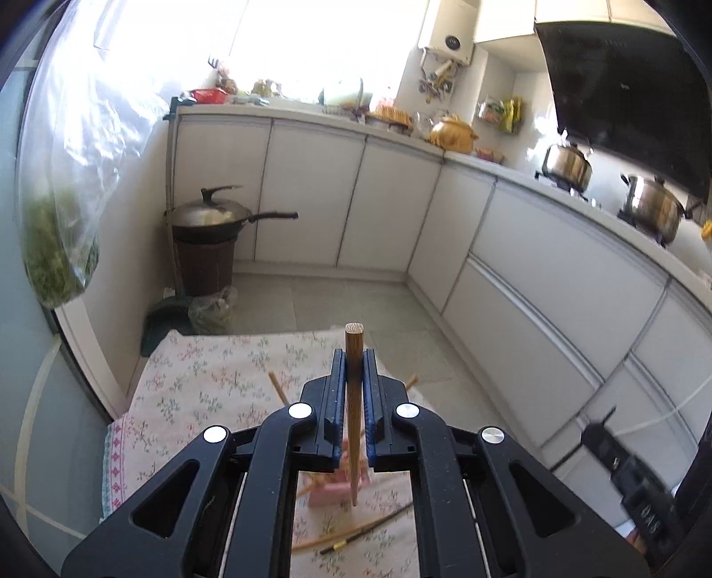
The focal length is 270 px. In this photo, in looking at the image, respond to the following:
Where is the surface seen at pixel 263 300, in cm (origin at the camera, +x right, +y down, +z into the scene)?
(-40.1, 4.0, 114.1)

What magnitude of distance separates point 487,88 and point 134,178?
181.6cm

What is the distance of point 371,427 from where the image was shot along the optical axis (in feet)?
0.247

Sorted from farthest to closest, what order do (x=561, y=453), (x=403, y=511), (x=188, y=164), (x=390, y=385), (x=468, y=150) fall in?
(x=468, y=150) → (x=188, y=164) → (x=561, y=453) → (x=403, y=511) → (x=390, y=385)

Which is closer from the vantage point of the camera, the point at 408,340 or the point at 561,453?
the point at 561,453

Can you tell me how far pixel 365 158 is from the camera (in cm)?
109.2

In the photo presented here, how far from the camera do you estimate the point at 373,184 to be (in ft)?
3.825

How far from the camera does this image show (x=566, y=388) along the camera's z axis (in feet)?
1.901

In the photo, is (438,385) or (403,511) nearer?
(403,511)

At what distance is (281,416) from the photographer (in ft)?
0.250

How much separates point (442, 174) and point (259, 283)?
1018mm

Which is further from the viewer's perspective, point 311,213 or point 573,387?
point 311,213

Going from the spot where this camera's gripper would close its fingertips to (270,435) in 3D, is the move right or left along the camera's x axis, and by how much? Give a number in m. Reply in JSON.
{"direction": "left", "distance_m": 0.024}

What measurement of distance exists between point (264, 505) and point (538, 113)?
1849 mm

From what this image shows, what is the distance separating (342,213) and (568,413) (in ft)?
3.846

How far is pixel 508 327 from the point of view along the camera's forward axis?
32.69 inches

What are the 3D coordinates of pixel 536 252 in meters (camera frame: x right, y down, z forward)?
(0.570, -0.121, 0.725)

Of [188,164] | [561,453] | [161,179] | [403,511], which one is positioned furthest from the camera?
[188,164]

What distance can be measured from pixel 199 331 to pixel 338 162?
850 millimetres

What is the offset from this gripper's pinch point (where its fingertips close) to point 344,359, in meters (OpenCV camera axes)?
(-0.005, -0.005, -0.015)

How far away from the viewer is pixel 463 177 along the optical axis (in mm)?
1047

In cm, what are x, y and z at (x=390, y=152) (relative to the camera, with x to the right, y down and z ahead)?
(15.0, -61.2, 110.1)

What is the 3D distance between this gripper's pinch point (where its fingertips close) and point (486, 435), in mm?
76

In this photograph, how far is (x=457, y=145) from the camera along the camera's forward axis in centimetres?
107.7

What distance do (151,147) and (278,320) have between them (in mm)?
817

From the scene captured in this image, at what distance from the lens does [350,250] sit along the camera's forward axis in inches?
52.46

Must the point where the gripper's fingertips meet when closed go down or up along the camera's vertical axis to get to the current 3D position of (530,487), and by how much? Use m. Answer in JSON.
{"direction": "down", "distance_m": 0.016}
